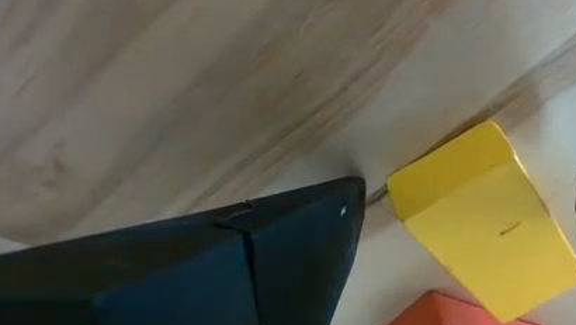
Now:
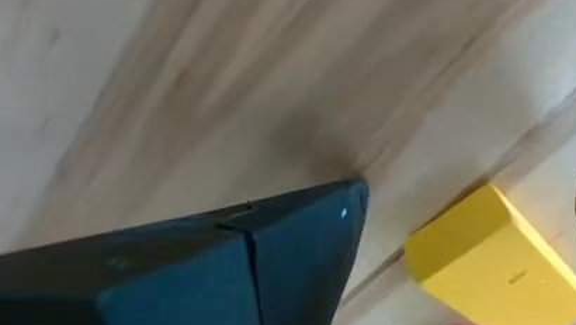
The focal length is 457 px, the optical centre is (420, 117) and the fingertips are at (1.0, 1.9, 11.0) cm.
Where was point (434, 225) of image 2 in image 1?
[422, 163]
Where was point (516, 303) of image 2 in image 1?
[506, 259]
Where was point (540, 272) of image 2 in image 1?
[534, 224]
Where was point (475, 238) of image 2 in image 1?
[468, 177]
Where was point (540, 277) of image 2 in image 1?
[534, 231]
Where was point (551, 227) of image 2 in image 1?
[547, 184]
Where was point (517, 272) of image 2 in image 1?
[510, 222]
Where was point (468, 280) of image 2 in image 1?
[456, 226]
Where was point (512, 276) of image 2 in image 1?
[504, 227]
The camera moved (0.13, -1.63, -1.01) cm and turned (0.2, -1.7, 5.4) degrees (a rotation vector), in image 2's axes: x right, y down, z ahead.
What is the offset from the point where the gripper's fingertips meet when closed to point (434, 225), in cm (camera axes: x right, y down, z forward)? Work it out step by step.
Same point in image 1: (422, 163)
Lens distortion: small
Corrected for the turn = (422, 163) rotated by (-0.2, 1.7, -5.4) degrees = (440, 164)
Shift in y = 164 - 225 = -61 px
Pixels from centre = 164 - 117 = 47 px
Depth = (focal length · move down - pixels from centre · move ahead) / shift = (457 · (-1.63) - 47 · (-1.01)) / (-61) = (-744.91 - (-47.47)) / (-61) = -697.44 / (-61) = 11.4 cm
Right of the camera = (x - centre x) · depth / focal length = (434 - 420) · 11.4 / 457 = 0.3 cm
Down from the camera = (y - centre y) · depth / focal length = (225 - 117) · 11.4 / 457 = 2.7 cm
Offset = (right, down, depth) - fingertips = (0.3, 2.7, 11.4) - (1.0, 1.9, 11.0) = (-0.7, 0.8, 0.4) cm
Between the fingers? yes
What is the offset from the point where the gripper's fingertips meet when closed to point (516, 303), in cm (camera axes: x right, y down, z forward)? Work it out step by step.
Same point in image 1: (506, 259)
Lens distortion: small
Corrected for the turn = (506, 259) rotated by (-0.2, 1.7, -5.4) degrees = (533, 252)
Shift in y = 252 - 303 = -51 px
Pixels from centre = 252 - 117 = 135 px
Depth = (focal length · move down - pixels from centre · move ahead) / shift = (457 · (-1.63) - 135 · (-1.01)) / (-51) = (-744.91 - (-136.35)) / (-51) = -608.56 / (-51) = 11.9 cm
Right of the camera = (x - centre x) · depth / focal length = (516 - 420) · 11.9 / 457 = 2.5 cm
Down from the camera = (y - centre y) · depth / focal length = (303 - 117) · 11.9 / 457 = 4.8 cm
Offset = (right, down, depth) - fingertips = (2.5, 4.8, 11.9) - (1.0, 1.9, 11.0) = (1.5, 2.9, 0.9) cm
Between the fingers? no
